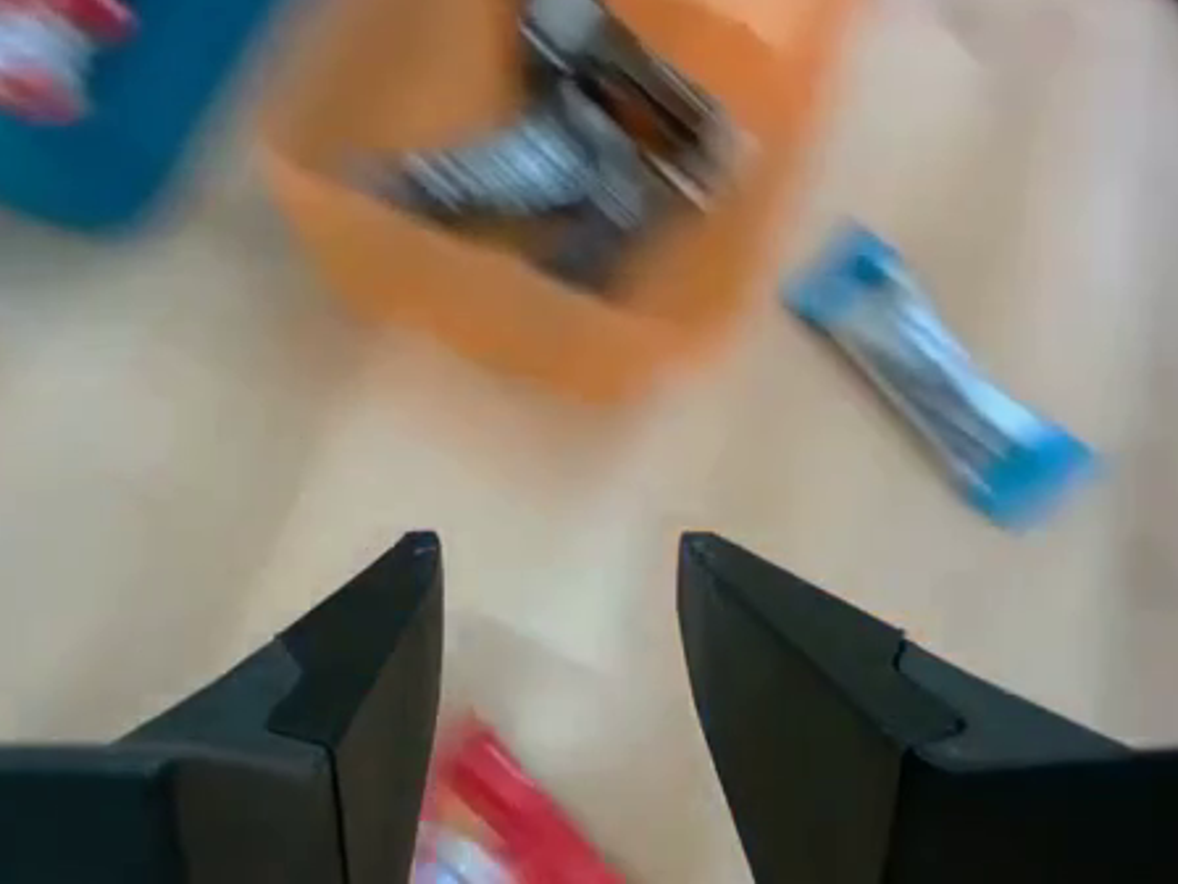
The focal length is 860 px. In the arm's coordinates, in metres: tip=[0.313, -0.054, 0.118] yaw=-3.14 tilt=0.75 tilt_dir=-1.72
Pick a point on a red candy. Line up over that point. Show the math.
Red candy: at (506, 819)
Where the gripper would land: (461, 672)
Error right in the image ≈ 0.011 m
Error up in the image ≈ -0.035 m
Image right, in the arm's axes = (cos(yaw), sin(yaw)) = (cos(-3.14), sin(-3.14)) = (-1.000, -0.002)
Image up, in the arm's axes = (-sin(yaw), cos(yaw)) = (0.002, -1.000)
Move = error right · image right + error up · image up = 0.011 · (-1.000, -0.002) + (-0.035) · (0.002, -1.000) = (-0.011, 0.035) m
Target = tip + move = (0.313, -0.054) + (-0.011, 0.035) = (0.302, -0.019) m
Length of the move = √((-0.011)² + 0.035²) = 0.037 m
Already lined up (within 0.02 m)? 0.037 ≥ 0.02, so no
